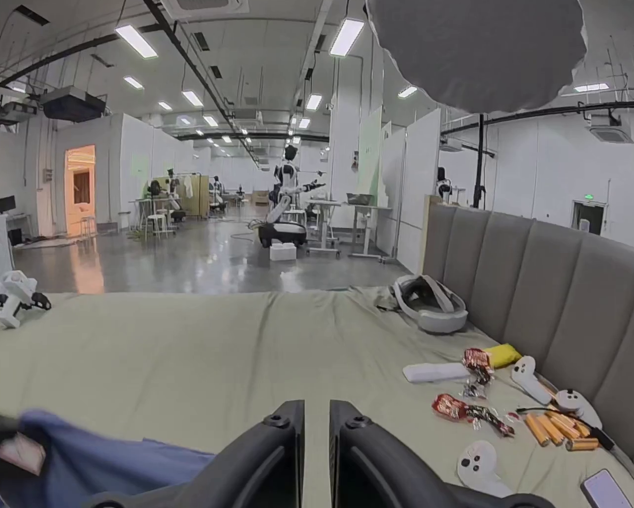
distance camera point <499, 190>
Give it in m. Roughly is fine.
7.59 m
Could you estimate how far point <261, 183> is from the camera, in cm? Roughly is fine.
708 cm
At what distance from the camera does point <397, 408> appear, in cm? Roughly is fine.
43 cm
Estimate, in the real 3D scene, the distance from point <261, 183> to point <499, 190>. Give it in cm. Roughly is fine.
717 cm
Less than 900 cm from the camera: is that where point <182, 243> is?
yes
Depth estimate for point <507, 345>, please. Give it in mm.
568 mm
